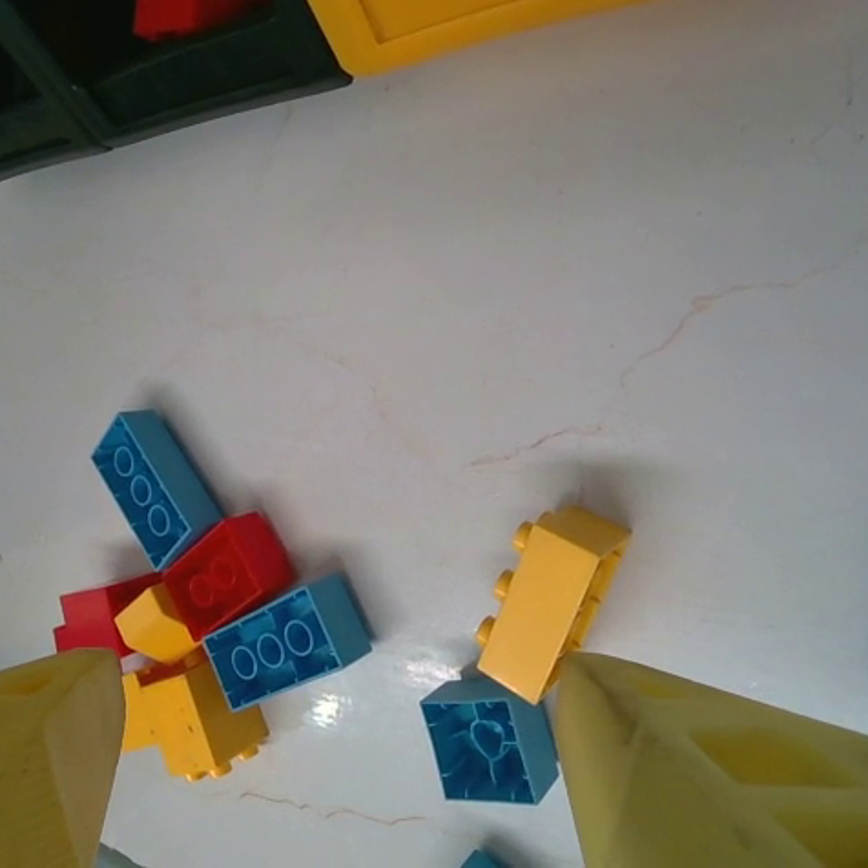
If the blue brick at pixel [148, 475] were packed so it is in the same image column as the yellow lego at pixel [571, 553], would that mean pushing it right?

yes

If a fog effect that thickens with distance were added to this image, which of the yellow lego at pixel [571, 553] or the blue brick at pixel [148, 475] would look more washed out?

the blue brick

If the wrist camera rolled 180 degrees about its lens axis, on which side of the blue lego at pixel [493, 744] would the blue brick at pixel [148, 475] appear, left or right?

right

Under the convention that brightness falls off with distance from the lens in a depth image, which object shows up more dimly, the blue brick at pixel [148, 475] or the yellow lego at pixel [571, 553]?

the blue brick

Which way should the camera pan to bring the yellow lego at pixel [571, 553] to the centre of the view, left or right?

right

